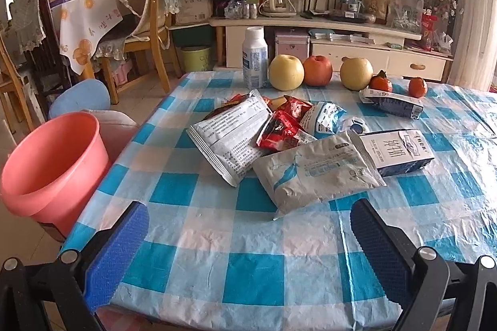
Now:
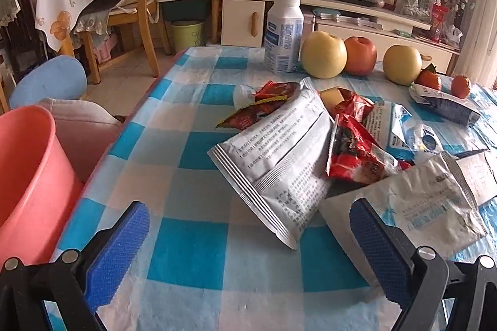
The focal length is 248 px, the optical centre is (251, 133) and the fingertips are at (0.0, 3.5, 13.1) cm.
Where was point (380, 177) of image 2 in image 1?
[294, 146]
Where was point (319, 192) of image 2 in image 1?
[253, 156]
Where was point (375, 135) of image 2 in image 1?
[305, 124]
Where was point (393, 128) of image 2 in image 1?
[319, 119]
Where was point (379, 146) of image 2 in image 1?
[305, 131]
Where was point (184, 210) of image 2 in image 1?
[175, 169]
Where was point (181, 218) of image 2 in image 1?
[172, 172]
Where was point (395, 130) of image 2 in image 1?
[321, 120]
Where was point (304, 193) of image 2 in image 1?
[241, 154]
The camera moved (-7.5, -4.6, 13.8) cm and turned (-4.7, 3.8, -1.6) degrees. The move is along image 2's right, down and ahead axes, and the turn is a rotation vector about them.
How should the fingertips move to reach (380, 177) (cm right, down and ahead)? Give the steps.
Match in image 1: (294, 146)
Lens distortion: too large to triangulate
Depth by eye: about 19.0 cm
Right of the camera: about 11.1 cm
Down from the camera: about 3.7 cm
From the fingertips = (right, down, depth) - fingertips = (11.1, 3.7, 19.0) - (0.0, 3.5, 13.1) = (11.1, 0.2, 5.9) cm
Would the fingertips close on that exact spot? no
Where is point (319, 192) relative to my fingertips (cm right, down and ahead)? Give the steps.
Match in image 1: (253, 156)
Lens distortion: small
Corrected for the turn = (253, 156) rotated by (4.7, -3.8, 1.6) degrees = (236, 135)
Disparity in x = 236 - 319 = -83 px
Pixels from centre = 236 - 251 = -15 px
Depth = (focal length * move right - pixels from centre * move ahead) / disparity = (248 * (-7.5) - (-15) * 13.8) / (-83) = (-1860 - (-207)) / (-83) = -1653 / (-83) = 19.9 cm
Right of the camera: about 5.7 cm
Down from the camera: about 5.0 cm
From the fingertips = (right, down, depth) - fingertips = (5.7, 5.0, 19.9) - (0.0, 3.5, 13.1) = (5.7, 1.5, 6.8) cm
Would the fingertips close on that exact spot? no
